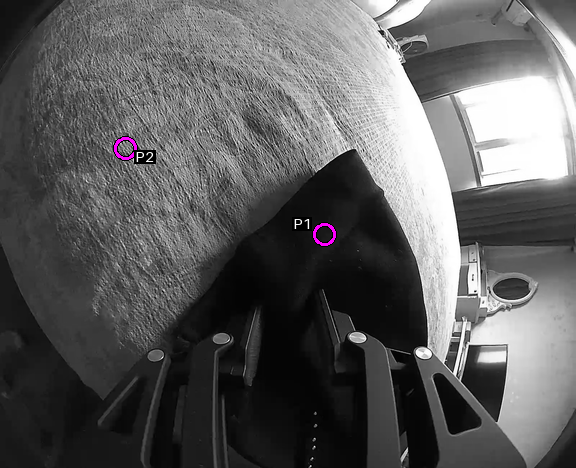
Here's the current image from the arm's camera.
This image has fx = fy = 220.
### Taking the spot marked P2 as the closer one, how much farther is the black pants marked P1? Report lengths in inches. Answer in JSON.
{"estimate_in": 2.3}

